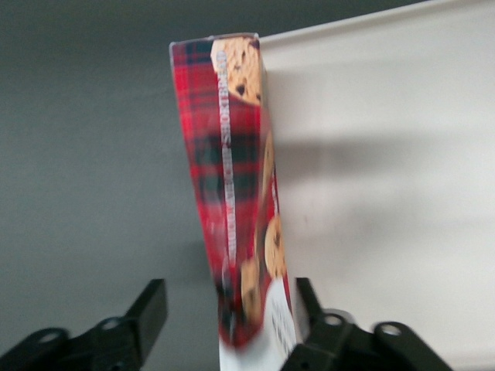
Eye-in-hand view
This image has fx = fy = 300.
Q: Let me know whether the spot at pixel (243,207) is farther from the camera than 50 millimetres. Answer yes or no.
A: yes
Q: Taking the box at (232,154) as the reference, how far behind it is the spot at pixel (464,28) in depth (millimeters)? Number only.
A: 61
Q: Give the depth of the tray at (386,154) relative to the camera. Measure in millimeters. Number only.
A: 202
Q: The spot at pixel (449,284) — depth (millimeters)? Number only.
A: 212
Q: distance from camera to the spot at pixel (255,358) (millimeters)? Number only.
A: 141
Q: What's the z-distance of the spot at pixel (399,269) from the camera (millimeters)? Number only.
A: 214
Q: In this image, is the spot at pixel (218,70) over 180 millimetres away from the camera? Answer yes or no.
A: no
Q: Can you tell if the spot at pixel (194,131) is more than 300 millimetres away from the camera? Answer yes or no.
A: no
